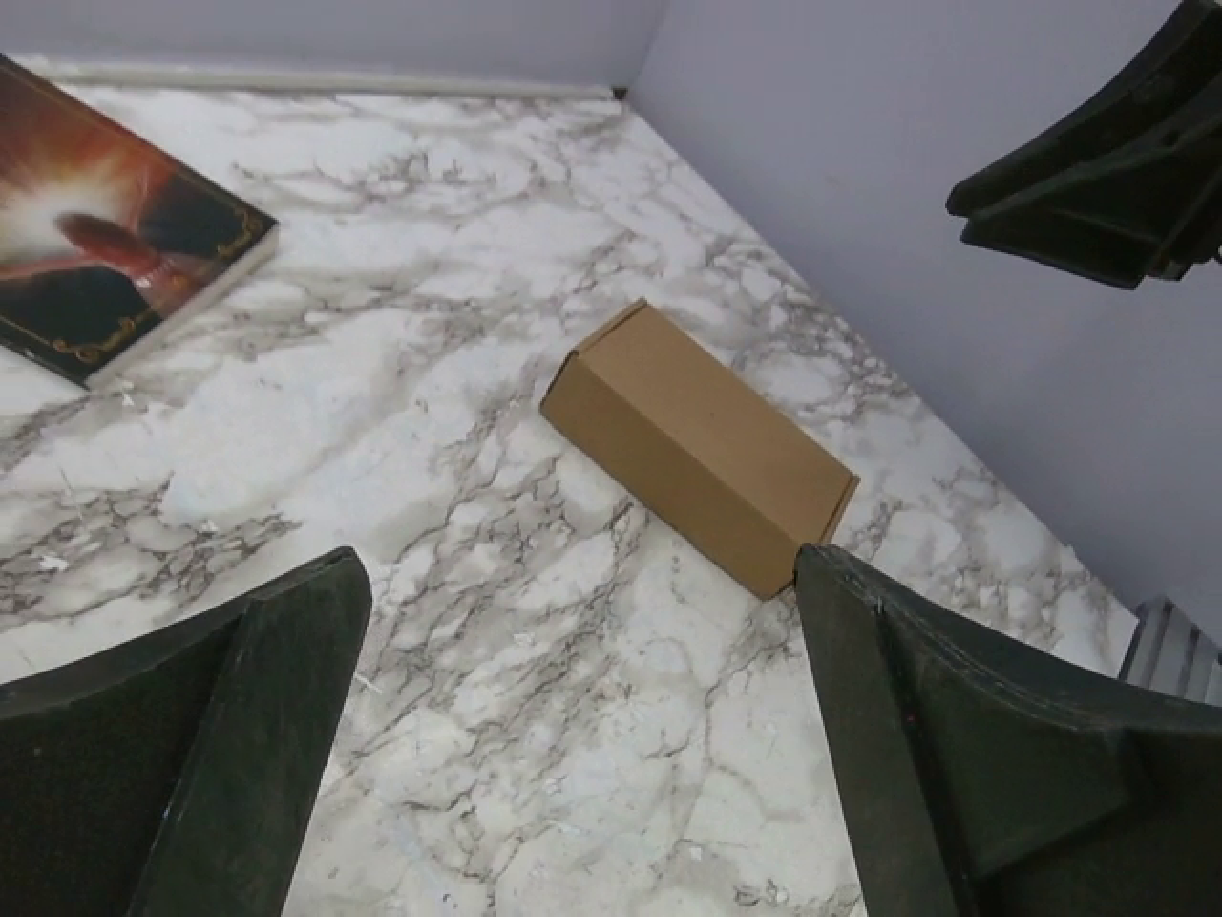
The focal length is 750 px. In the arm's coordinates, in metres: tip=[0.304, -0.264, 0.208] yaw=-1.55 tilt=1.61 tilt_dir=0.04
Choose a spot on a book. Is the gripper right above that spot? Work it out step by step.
Book: pixel (121, 243)
Spot straight below the gripper: (374, 838)
Offset right in the image ≈ -0.185 m
Offset up in the image ≈ 0.253 m
Image right, in the arm's axes = (cos(yaw), sin(yaw)) = (cos(-1.55), sin(-1.55)) = (0.021, -1.000)
Image up, in the arm's axes = (-sin(yaw), cos(yaw)) = (1.000, 0.021)
Move = offset right × image right + offset up × image up = -0.185 × (0.021, -1.000) + 0.253 × (1.000, 0.021) = (0.249, 0.190) m
Goal = tip + move = (0.304, -0.264) + (0.249, 0.190) = (0.553, -0.074) m
Distance to move = √(0.249² + 0.190²) = 0.313 m
Lined up (within 0.02 m)? 0.313 ≥ 0.02, so no
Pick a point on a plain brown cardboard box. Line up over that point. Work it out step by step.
Plain brown cardboard box: pixel (642, 400)
Spot straight below the gripper: (374, 838)
Offset right in the image ≈ 0.093 m
Offset up in the image ≈ 0.228 m
Image right, in the arm's axes = (cos(yaw), sin(yaw)) = (cos(-1.55), sin(-1.55)) = (0.021, -1.000)
Image up, in the arm's axes = (-sin(yaw), cos(yaw)) = (1.000, 0.021)
Move = offset right × image right + offset up × image up = 0.093 × (0.021, -1.000) + 0.228 × (1.000, 0.021) = (0.230, -0.088) m
Goal = tip + move = (0.304, -0.264) + (0.230, -0.088) = (0.534, -0.352) m
Distance to move = √(0.230² + (-0.088)²) = 0.246 m
Lined up before moving (within 0.02 m)? 0.246 ≥ 0.02, so no
